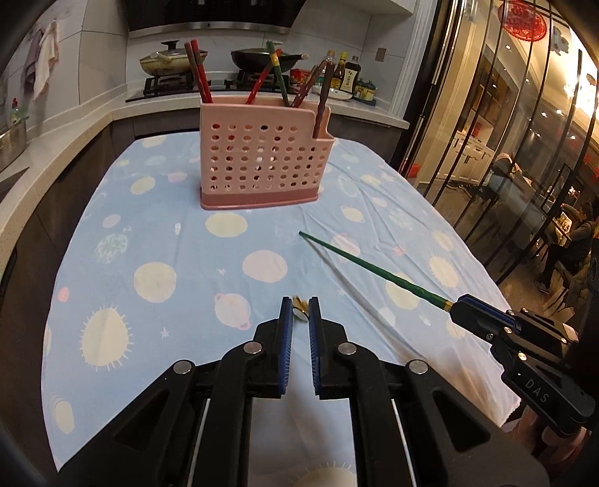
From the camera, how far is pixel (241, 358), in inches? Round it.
Approx. 3 inches.
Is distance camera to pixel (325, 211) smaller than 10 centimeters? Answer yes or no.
No.
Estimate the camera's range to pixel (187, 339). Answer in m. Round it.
Approx. 0.17 meters.
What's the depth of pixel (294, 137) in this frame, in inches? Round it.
Approx. 11 inches.
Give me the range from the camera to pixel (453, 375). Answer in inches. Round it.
Approx. 7 inches.
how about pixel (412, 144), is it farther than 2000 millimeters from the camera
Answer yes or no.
No.
